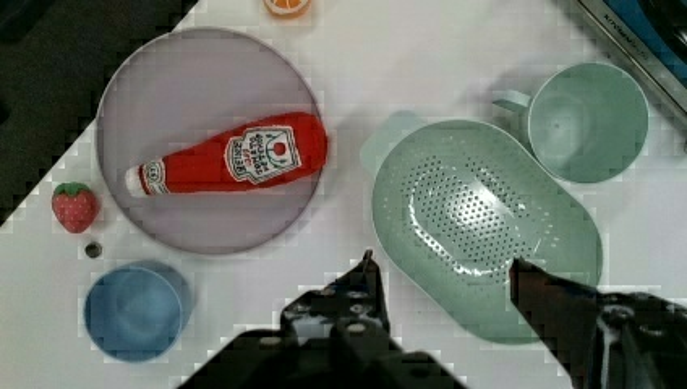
- Find the depth of point [287, 170].
- roughly 517 mm
- The strainer near [486, 226] is how far from the camera?
- roughly 522 mm
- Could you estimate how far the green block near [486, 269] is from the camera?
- no green block in view
- Point to the ketchup bottle.
- [230, 159]
